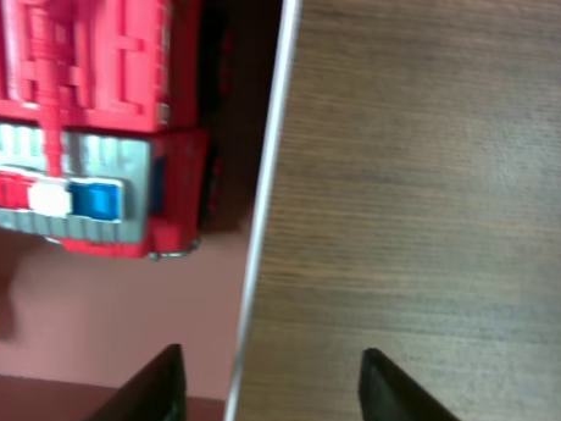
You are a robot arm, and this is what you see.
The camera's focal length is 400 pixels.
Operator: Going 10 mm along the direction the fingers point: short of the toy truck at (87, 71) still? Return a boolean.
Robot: True
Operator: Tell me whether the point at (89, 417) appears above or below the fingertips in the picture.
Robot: Below
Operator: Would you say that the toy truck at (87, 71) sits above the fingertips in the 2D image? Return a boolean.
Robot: True
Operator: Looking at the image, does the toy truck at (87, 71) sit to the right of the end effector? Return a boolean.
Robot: False
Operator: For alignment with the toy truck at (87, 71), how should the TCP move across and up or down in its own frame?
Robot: Left: 43 mm; up: 65 mm
